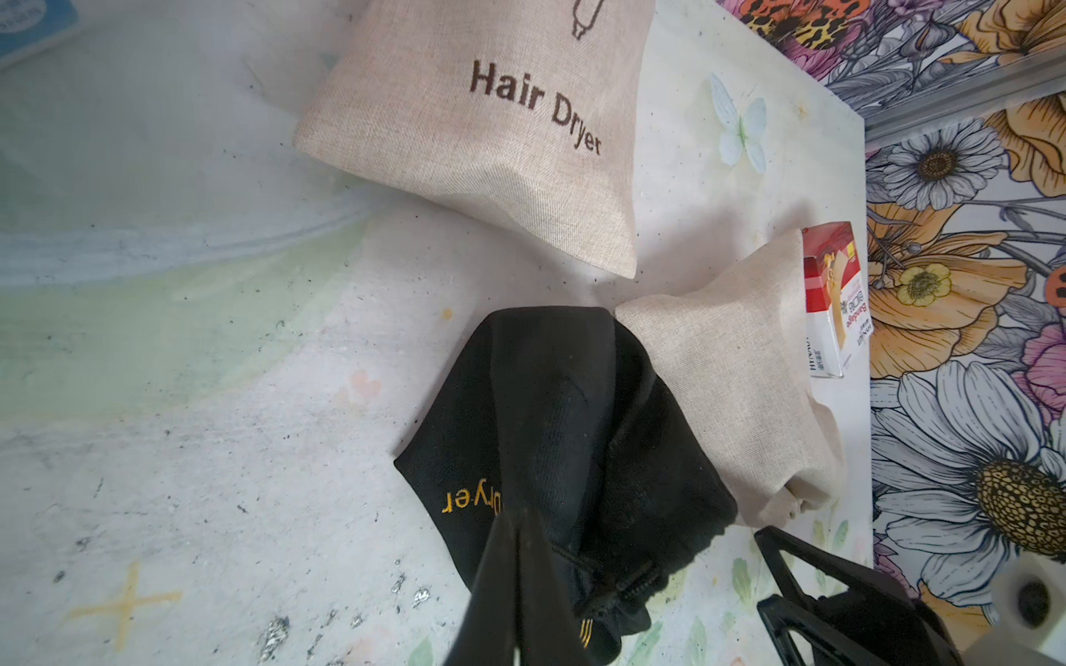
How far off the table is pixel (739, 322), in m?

0.070 m.

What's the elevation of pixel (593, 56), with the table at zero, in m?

0.076 m.

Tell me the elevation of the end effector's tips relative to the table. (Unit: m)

0.131 m.

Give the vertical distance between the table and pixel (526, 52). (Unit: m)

0.075 m.

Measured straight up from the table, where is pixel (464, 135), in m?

0.063 m.

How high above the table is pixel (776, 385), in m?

0.083 m.

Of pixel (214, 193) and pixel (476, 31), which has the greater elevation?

Pixel (476, 31).

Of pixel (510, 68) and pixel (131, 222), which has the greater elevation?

Pixel (510, 68).

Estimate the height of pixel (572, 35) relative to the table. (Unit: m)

0.077 m.

